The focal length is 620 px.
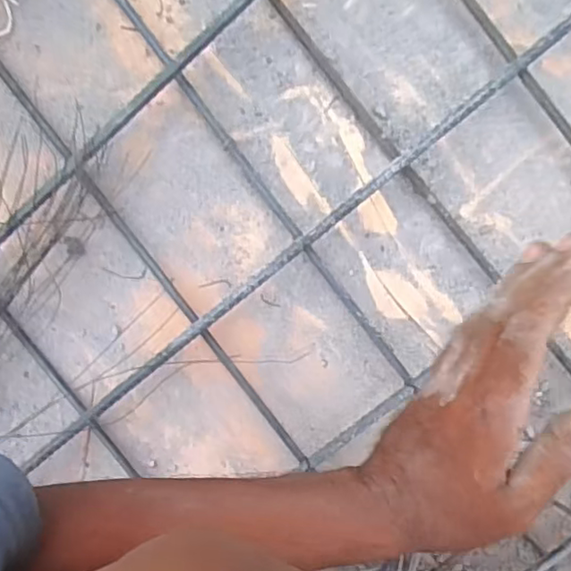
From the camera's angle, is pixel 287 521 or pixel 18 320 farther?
pixel 18 320

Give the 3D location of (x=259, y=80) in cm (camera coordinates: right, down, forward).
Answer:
(-2.3, -16.2, 55.8)

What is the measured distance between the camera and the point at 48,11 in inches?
21.75

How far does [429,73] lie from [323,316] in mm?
214

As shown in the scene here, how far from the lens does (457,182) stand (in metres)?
0.563

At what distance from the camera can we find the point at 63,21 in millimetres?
554

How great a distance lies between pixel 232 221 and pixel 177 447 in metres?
0.206

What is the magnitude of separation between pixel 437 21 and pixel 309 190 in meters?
0.165

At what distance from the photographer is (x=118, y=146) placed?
0.541 m

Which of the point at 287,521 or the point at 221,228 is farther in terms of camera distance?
the point at 221,228

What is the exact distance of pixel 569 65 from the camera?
1.840 feet

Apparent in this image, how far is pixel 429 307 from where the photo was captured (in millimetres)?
551

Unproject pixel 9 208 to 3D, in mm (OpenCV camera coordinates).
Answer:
(-222, -57, 507)

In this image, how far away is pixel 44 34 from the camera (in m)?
0.553

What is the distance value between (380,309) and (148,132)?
249 mm

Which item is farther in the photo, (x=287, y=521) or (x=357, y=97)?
(x=357, y=97)

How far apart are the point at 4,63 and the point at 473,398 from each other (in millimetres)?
463

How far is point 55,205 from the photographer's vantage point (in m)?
0.518

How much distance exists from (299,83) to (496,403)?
342 mm

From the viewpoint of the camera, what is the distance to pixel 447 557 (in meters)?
0.552

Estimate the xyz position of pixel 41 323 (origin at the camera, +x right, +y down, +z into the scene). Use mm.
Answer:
(-213, 36, 534)
